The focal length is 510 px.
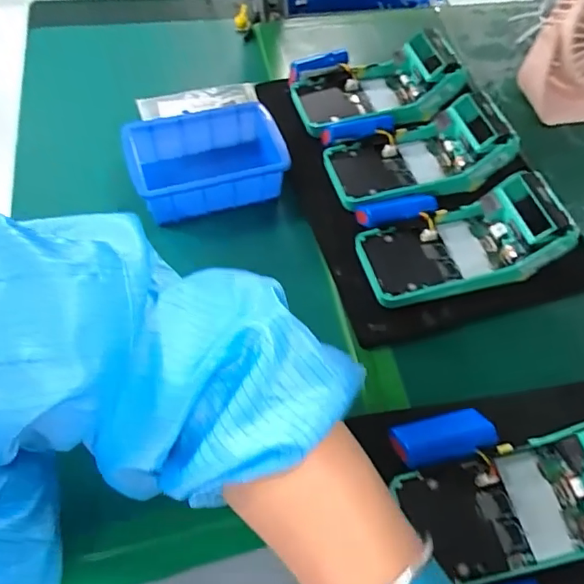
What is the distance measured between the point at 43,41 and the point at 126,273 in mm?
516

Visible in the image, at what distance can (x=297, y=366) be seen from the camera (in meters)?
0.24

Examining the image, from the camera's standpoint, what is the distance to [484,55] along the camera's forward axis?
25.37 inches

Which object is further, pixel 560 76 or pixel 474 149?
pixel 560 76

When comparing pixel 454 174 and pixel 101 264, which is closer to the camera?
pixel 101 264

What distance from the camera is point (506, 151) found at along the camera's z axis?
469 mm

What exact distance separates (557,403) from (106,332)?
356 millimetres

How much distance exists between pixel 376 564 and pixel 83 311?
0.17 meters

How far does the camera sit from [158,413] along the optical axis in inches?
8.99

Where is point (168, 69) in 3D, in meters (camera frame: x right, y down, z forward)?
(-0.155, -0.278, 0.644)

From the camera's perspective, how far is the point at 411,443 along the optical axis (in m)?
0.36

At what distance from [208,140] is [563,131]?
0.40 meters

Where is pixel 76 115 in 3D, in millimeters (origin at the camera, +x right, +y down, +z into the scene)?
(-287, -235, 684)

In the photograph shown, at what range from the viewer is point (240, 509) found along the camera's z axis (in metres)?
0.25

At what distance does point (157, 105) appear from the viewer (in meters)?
0.56

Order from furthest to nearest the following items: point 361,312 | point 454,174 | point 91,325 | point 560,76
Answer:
point 560,76 → point 454,174 → point 361,312 → point 91,325

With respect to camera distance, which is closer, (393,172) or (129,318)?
(129,318)

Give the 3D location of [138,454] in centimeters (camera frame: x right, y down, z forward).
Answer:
(-6.8, 7.2, 22.8)

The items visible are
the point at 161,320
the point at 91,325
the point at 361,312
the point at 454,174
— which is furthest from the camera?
the point at 454,174

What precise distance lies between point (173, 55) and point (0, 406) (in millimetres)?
552

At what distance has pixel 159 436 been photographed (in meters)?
0.23

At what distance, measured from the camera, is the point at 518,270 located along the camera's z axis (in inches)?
17.17

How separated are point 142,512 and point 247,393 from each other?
19.7 cm
